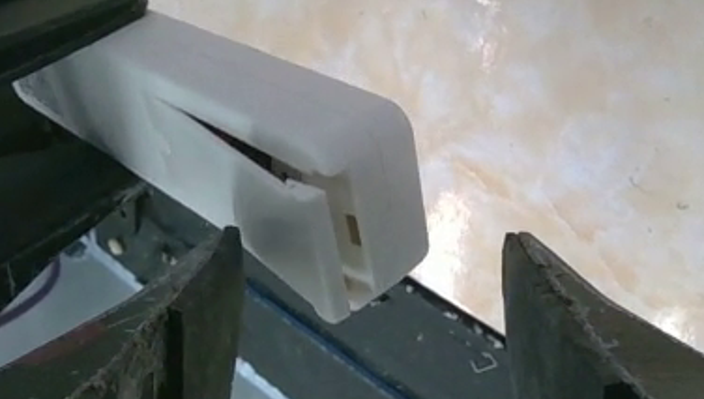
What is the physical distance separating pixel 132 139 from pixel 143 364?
0.099 meters

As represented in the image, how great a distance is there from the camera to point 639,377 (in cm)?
8.3

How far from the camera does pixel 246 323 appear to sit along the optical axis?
0.450m

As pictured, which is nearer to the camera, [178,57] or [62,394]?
[62,394]

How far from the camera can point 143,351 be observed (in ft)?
0.302

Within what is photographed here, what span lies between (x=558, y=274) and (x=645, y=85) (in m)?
0.158

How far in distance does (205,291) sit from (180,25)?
7.9 cm

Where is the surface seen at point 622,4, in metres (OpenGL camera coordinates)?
(0.086, 0.062, -0.249)

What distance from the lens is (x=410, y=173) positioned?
0.135 meters

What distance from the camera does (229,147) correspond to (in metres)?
0.144

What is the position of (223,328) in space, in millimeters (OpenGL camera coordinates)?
(-20, -20, -131)

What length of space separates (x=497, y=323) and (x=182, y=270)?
9.34 inches

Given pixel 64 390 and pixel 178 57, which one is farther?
pixel 178 57

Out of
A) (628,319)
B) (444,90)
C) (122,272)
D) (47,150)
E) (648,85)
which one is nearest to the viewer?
(628,319)

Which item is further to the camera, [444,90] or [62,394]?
[444,90]

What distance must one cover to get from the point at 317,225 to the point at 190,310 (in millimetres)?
30

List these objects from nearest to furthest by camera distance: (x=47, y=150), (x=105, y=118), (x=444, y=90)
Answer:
(x=105, y=118) < (x=47, y=150) < (x=444, y=90)

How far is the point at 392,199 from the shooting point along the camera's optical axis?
13.3 centimetres

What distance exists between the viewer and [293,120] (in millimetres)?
135

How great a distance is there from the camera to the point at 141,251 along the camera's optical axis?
502mm

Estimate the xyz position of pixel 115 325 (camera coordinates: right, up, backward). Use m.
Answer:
(-0.028, -0.015, -0.101)

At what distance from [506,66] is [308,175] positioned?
17.3 centimetres

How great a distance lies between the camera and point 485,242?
1.070 ft
